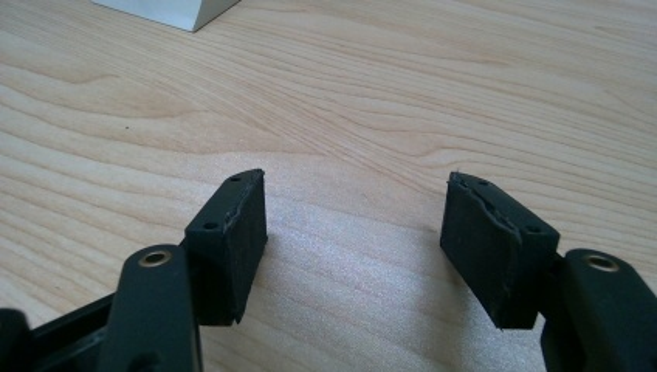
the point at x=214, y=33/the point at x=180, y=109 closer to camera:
point at x=180, y=109
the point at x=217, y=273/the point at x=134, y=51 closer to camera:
point at x=217, y=273
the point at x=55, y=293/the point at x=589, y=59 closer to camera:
point at x=55, y=293
